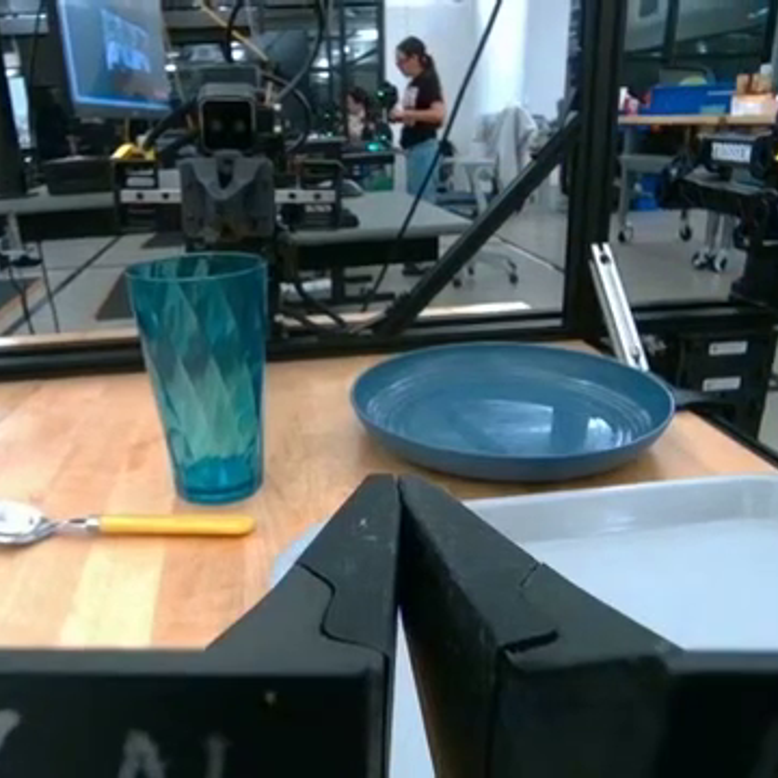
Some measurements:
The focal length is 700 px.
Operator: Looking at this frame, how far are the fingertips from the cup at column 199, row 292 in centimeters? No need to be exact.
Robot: Approx. 32 centimeters.
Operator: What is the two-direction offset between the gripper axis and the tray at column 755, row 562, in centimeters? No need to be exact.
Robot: Right by 22 centimeters, then down by 16 centimeters.
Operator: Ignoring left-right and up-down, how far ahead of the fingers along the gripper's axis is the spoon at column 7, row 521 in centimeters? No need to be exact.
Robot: Approx. 29 centimeters.
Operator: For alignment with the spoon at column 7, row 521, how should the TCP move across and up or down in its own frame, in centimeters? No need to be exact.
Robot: Left by 22 centimeters, then down by 17 centimeters.
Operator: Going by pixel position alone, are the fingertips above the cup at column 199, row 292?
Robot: No.
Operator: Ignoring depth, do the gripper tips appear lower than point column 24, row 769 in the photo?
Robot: No.
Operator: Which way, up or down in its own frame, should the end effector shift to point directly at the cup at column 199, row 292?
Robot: Down.
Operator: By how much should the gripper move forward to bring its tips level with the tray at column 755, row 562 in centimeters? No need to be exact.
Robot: Approx. 24 centimeters.
